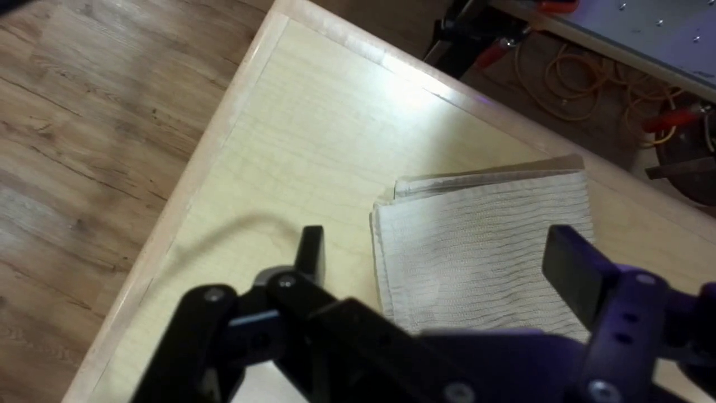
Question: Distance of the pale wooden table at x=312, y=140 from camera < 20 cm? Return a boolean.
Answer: false

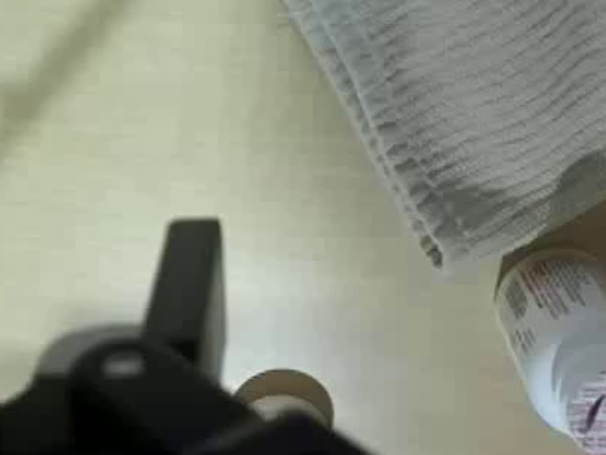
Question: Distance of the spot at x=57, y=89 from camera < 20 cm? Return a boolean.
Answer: false

